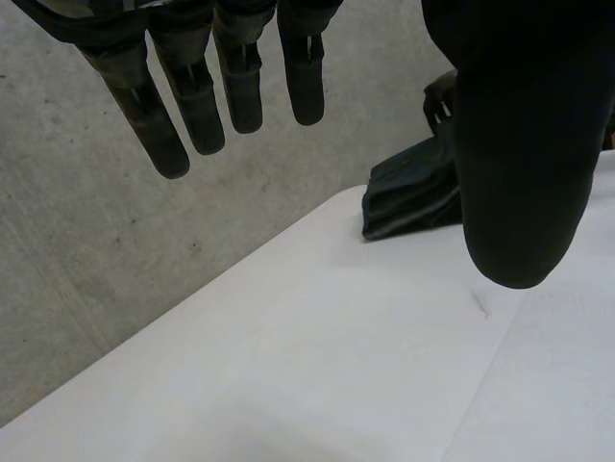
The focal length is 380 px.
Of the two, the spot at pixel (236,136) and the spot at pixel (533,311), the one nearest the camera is the spot at pixel (533,311).
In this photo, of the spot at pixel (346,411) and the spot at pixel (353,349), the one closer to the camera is the spot at pixel (346,411).
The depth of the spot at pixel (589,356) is 27.2 centimeters.
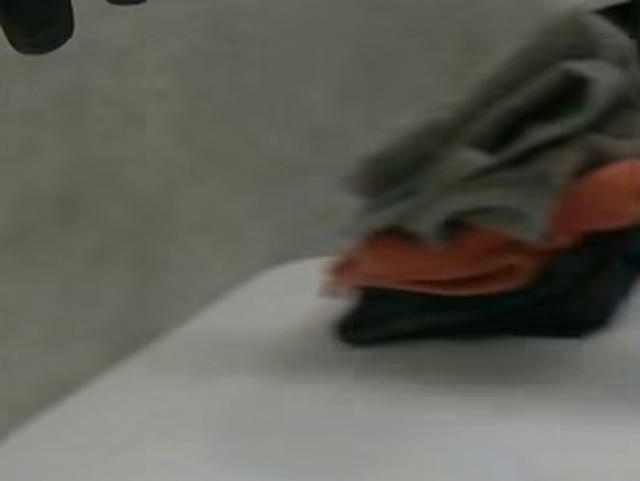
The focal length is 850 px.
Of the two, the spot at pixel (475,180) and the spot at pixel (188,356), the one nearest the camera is the spot at pixel (475,180).
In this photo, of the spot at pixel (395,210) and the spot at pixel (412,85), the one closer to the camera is the spot at pixel (395,210).
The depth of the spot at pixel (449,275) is 59.0 centimeters.
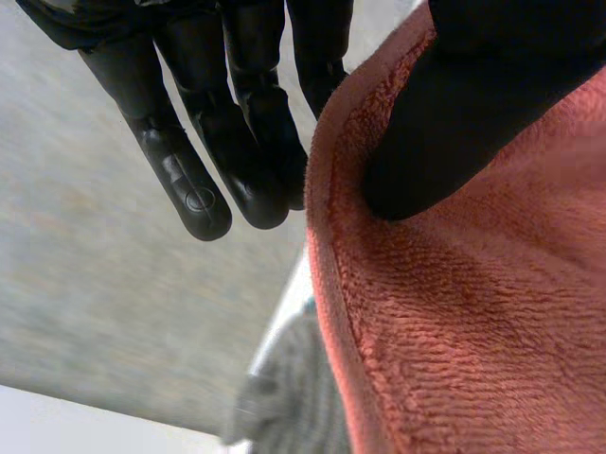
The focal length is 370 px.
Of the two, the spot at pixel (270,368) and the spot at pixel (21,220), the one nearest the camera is the spot at pixel (270,368).
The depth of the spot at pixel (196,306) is 70.4 centimeters.
